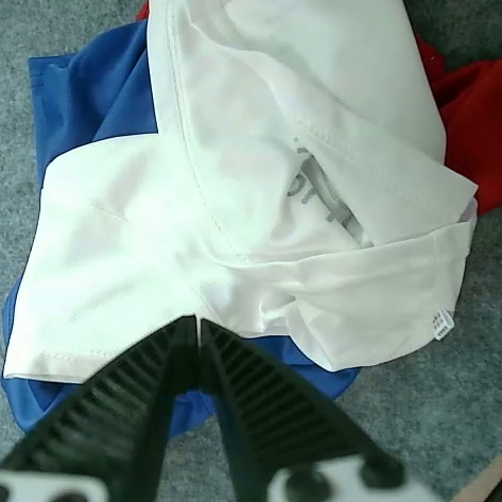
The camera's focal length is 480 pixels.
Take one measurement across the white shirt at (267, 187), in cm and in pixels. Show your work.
Physical size ≈ 20.9 cm
Opposite edges: (44, 187), (474, 187)
Apparent size = 474 - 44 = 430 px
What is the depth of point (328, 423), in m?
0.09
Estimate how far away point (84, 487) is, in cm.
7.3
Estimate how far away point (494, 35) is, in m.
0.23
